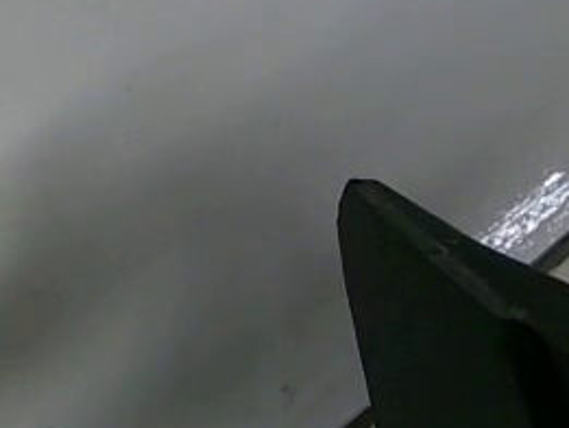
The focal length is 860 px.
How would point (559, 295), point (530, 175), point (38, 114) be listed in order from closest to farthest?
1. point (559, 295)
2. point (38, 114)
3. point (530, 175)

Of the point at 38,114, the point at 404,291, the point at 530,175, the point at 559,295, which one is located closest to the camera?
the point at 559,295

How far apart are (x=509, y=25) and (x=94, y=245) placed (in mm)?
131

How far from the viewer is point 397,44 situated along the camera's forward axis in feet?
0.787

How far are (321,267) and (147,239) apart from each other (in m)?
0.047

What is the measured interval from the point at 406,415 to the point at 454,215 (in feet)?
0.420

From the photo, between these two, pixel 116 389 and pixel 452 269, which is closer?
pixel 452 269

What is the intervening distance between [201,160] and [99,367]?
5.8 centimetres

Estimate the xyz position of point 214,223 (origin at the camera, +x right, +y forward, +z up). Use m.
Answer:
(-0.018, 0.225, -0.002)

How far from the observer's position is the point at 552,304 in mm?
97

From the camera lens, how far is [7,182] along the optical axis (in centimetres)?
20.9

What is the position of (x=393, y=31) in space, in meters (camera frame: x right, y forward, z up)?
(0.030, 0.240, 0.050)

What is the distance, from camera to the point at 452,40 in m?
0.245

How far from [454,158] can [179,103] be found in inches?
3.04

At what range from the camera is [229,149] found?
0.226 metres

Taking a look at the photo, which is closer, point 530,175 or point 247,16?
point 247,16

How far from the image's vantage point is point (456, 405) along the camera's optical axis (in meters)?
0.104

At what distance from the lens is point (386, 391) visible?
131 mm

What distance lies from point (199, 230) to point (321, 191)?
35 mm

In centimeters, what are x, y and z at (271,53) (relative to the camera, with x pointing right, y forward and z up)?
(-0.4, 22.9, 4.3)

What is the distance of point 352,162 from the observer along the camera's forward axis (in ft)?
0.774

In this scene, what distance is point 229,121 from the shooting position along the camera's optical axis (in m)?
0.226

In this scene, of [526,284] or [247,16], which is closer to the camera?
[526,284]
